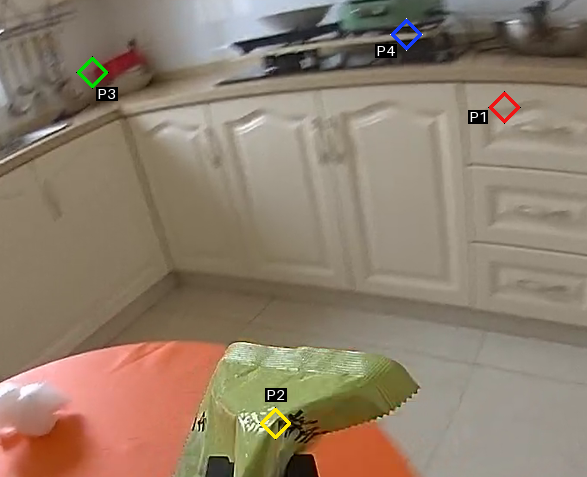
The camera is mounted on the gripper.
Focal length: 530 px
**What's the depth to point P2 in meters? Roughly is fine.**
0.1 meters

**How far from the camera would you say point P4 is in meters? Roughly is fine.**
1.3 meters

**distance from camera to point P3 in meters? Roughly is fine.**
2.2 meters

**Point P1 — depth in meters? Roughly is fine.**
1.2 meters

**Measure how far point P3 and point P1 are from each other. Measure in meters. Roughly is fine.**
1.8 meters

